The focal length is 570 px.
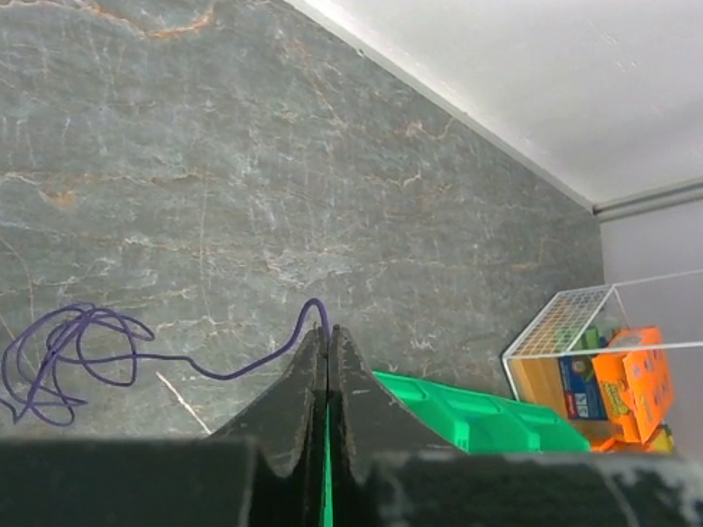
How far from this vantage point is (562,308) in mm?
774

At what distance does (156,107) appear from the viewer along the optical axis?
0.43 metres

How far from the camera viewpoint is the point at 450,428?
1.585 feet

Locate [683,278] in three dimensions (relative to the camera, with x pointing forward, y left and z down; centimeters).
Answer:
(90.6, -52.8, 2.4)

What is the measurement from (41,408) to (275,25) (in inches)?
15.33

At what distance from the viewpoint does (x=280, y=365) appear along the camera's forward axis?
0.47 metres

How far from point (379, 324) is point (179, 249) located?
8.59 inches

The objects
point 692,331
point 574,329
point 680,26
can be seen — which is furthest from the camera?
point 692,331

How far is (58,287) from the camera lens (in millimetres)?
356

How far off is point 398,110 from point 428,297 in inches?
8.41

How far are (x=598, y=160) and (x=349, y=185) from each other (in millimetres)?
500

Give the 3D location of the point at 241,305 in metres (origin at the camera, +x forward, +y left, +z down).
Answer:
(0.449, 0.088, 0.034)

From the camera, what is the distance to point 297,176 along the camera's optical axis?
0.52 m

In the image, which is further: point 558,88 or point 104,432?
point 558,88

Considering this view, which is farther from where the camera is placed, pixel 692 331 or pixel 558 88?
pixel 692 331

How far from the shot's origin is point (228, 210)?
18.00 inches

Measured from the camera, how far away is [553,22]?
60.9cm
